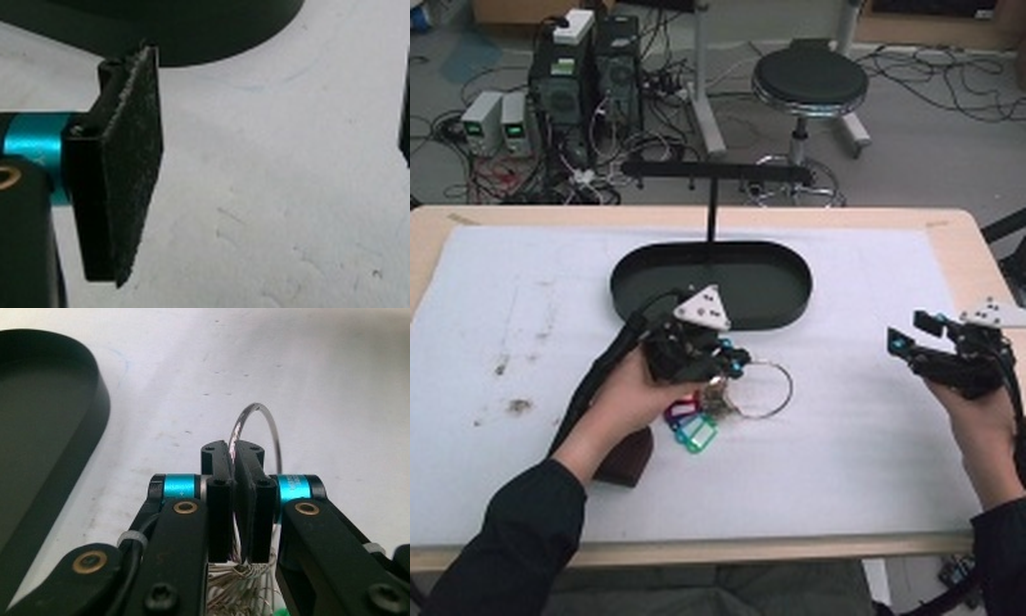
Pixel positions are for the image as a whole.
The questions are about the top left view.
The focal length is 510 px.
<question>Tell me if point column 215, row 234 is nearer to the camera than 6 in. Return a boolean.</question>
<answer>false</answer>
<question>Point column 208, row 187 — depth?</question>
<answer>214 mm</answer>
